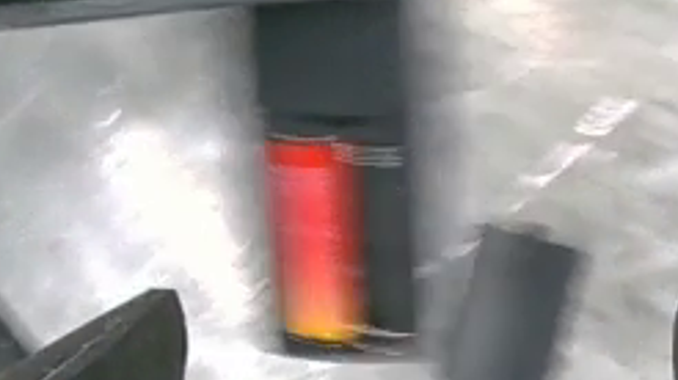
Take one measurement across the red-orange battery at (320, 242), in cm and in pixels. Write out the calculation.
True span ~ 1.6 cm
Edge pixels: (277, 245), (359, 240)
Apparent span = sqrt((359 - 277)**2 + (245 - 240)**2) = 82 px
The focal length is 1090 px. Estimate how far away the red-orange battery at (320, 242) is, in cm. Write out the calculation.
Depth = focal length * true span / apparent span = 1090 * 1.6 / 82 = 21.3 cm
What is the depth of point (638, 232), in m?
0.37
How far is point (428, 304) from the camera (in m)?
0.22
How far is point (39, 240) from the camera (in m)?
0.38
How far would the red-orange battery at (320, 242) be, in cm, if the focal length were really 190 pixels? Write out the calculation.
Depth = focal length * true span / apparent span = 190 * 1.6 / 82 = 3.7 cm
